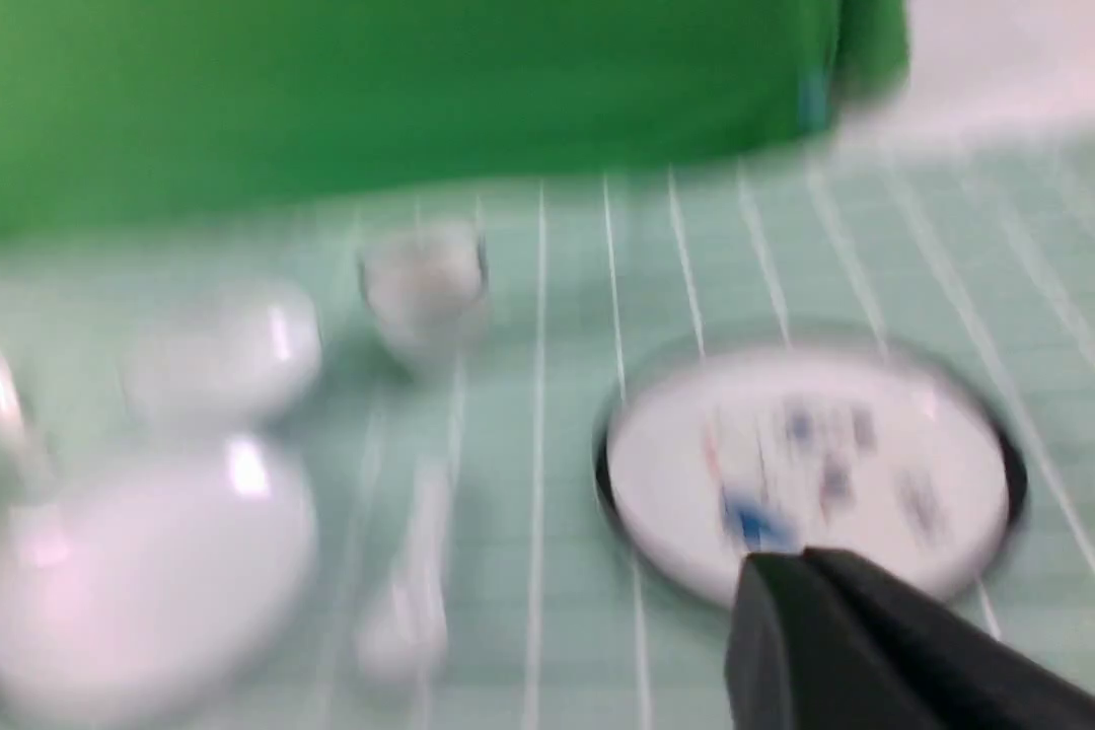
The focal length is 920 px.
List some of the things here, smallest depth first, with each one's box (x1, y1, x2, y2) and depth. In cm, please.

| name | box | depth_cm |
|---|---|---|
| white spoon | [356, 463, 454, 684] | 41.7 |
| white plate | [596, 345, 1026, 606] | 43.0 |
| white cup | [359, 222, 490, 371] | 53.3 |
| white bowl | [124, 282, 322, 426] | 57.0 |

